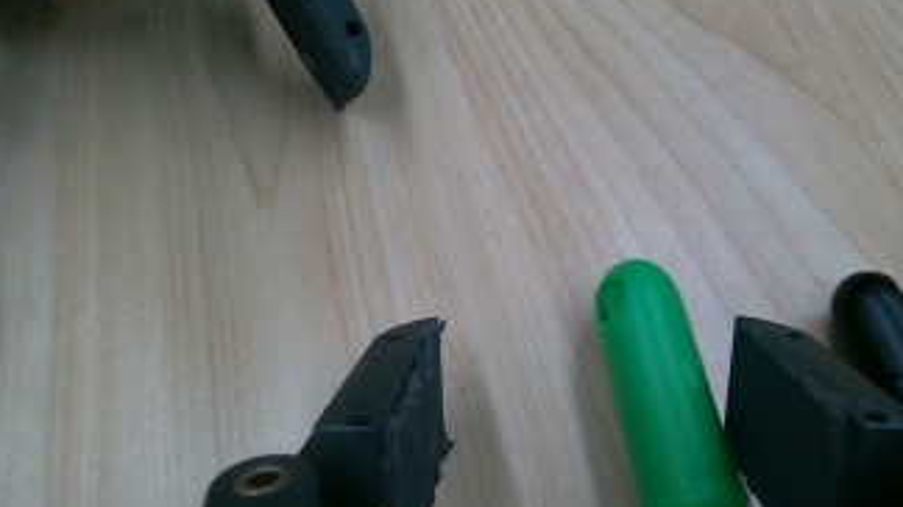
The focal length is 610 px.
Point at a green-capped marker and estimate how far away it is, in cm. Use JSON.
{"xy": [692, 494], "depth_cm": 8.9}
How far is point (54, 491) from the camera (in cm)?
10.1
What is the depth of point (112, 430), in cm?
10.6
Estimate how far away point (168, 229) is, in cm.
12.5
